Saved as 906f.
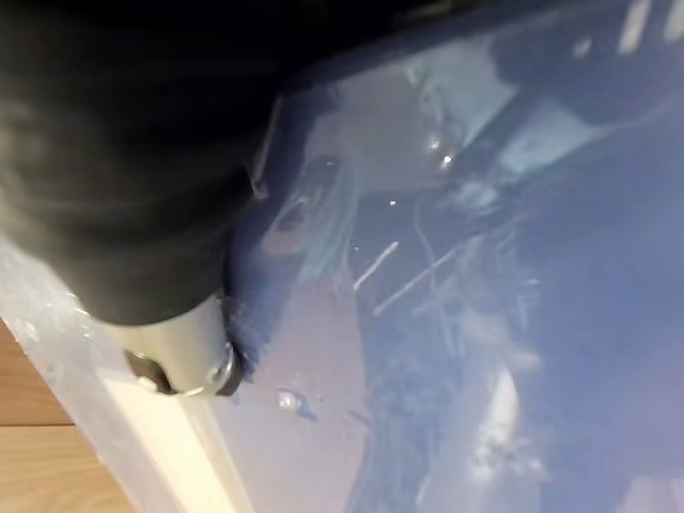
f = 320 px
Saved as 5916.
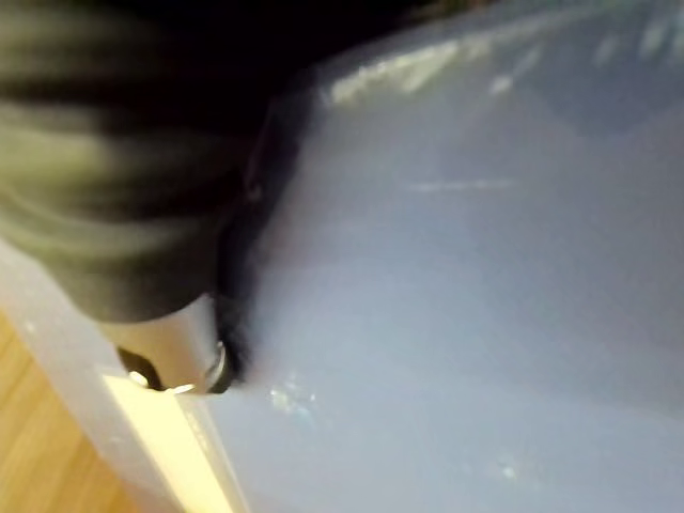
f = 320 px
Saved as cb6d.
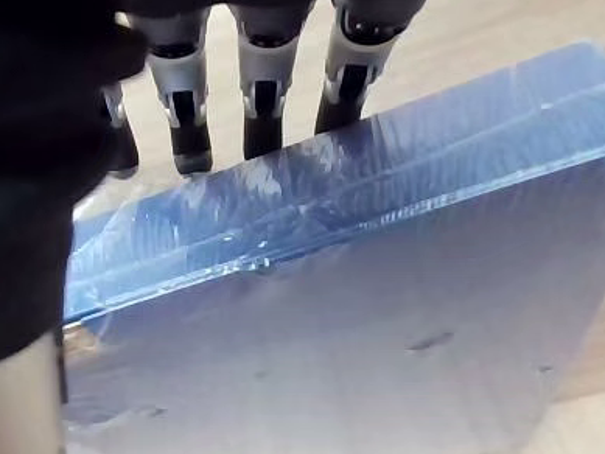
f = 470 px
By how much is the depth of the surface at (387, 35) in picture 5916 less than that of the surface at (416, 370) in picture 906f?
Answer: 2.4 cm
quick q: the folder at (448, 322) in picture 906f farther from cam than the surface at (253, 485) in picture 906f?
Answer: nope
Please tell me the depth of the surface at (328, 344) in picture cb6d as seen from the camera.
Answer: 12.9 cm
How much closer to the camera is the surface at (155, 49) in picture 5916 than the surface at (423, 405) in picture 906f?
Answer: 2.3 cm
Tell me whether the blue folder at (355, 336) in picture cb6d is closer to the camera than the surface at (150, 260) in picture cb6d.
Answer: nope
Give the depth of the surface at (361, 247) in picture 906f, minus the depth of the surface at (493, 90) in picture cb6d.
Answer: -4.2 cm
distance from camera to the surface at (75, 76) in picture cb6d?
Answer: 4.2 cm
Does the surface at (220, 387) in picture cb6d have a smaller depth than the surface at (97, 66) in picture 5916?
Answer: nope
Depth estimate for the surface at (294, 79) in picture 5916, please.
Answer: 7.5 cm
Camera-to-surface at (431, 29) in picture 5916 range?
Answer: 6.1 cm
